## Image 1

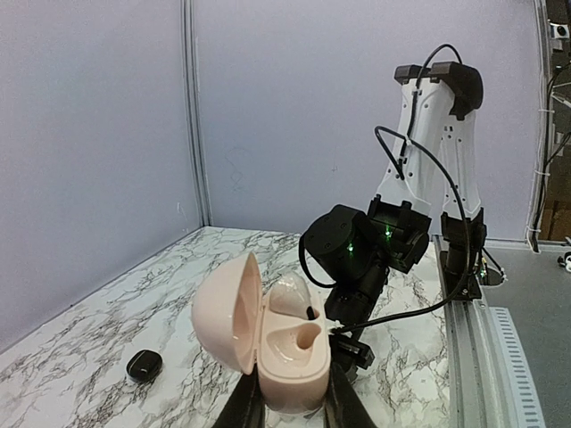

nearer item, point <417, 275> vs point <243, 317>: point <243, 317>
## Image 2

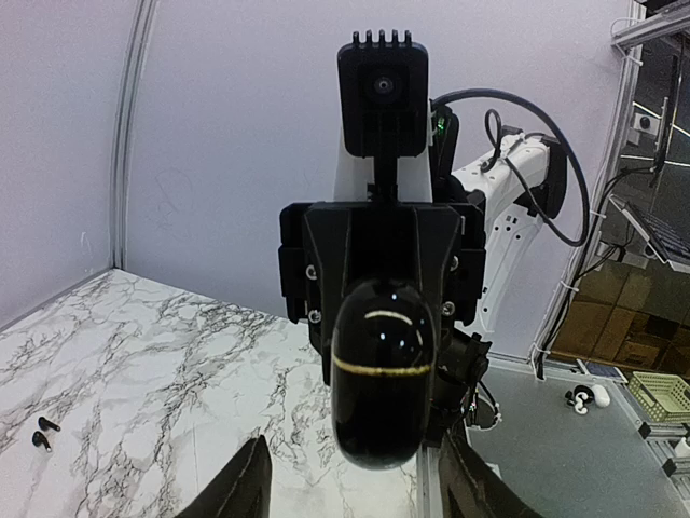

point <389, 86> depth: 13.1 cm
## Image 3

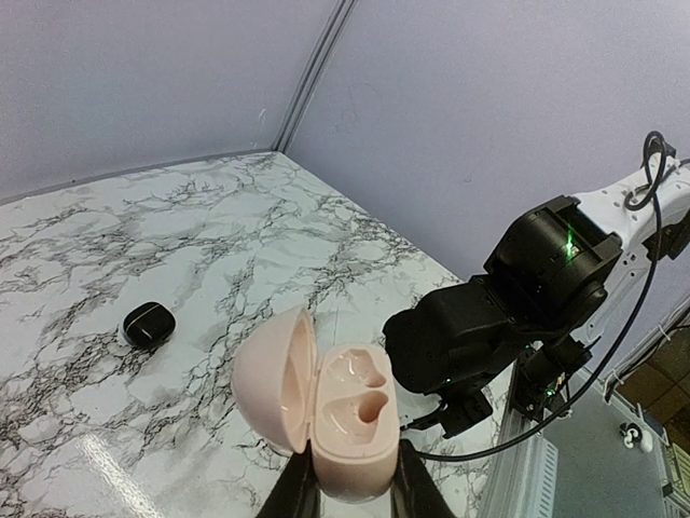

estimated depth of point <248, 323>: 41.5 cm
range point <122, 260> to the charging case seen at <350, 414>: 42.1 cm
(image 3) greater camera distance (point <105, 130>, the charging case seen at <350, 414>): point <105, 130>
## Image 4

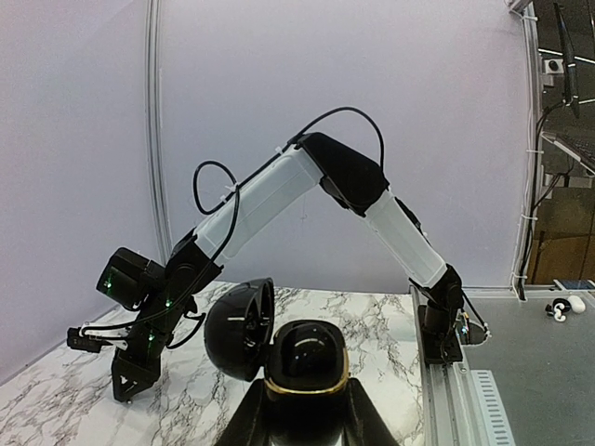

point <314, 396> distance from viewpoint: 7.3 cm
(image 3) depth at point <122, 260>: 39.1 cm
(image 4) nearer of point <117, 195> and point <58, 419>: point <58, 419>
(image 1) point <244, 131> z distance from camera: 87.2 cm
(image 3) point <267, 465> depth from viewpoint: 29.2 cm
